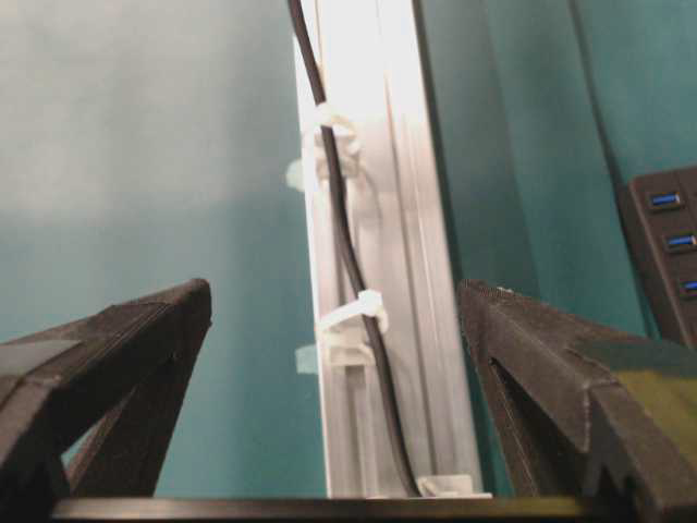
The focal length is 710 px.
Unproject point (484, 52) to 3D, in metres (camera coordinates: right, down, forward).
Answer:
(0.074, -0.116, 0.374)

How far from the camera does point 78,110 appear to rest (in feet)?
1.19

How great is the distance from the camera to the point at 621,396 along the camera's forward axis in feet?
0.27

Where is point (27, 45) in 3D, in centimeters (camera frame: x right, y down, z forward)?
(-16.8, -12.0, 37.4)

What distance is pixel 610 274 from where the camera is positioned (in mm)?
330

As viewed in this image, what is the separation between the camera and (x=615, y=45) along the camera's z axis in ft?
1.24

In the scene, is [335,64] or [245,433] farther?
[335,64]

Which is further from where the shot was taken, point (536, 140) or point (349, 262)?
point (536, 140)

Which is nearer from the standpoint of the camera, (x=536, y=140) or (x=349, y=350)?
(x=349, y=350)

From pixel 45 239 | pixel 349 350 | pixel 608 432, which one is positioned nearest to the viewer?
pixel 608 432

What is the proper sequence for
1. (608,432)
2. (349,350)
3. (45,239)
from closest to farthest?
(608,432), (349,350), (45,239)

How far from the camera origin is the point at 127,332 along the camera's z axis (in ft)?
0.34

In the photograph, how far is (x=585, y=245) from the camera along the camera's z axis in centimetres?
33.5

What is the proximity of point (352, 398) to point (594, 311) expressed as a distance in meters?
0.12

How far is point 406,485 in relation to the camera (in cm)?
27.1

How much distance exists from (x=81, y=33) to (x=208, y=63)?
7.2 cm

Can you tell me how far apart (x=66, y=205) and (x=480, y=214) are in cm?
20.0

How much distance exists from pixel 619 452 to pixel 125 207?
30.3 centimetres

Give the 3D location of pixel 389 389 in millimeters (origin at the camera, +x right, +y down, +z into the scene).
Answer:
(18, 47, 283)

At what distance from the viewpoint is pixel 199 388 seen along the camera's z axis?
1.021ft

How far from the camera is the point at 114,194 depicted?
345 millimetres

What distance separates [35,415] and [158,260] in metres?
0.26

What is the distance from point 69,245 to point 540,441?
0.27m
